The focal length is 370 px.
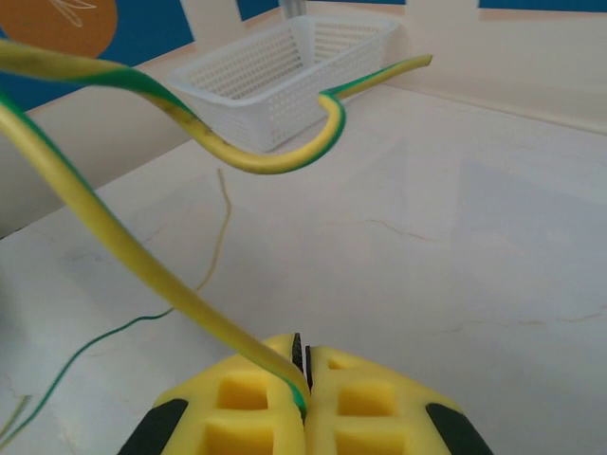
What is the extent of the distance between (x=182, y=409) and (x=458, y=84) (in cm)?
66.4

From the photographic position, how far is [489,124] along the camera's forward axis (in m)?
0.526

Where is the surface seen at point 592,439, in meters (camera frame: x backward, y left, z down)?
(-0.238, -0.187, 0.136)

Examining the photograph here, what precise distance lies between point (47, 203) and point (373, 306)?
593mm

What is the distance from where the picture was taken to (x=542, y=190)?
0.410m

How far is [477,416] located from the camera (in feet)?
0.851

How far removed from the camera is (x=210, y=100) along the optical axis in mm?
516

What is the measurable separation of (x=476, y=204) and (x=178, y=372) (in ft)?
1.153

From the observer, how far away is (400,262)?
37.4cm

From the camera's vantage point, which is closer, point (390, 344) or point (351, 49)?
point (390, 344)

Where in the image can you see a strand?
[229, 334]

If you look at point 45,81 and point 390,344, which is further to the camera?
point 45,81

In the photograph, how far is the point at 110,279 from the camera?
1.433 ft

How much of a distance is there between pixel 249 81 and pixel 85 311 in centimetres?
51.4

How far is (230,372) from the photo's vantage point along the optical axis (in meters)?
0.074

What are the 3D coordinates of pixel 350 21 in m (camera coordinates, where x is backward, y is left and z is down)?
(-0.682, -0.090, -0.380)

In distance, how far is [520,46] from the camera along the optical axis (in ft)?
1.659
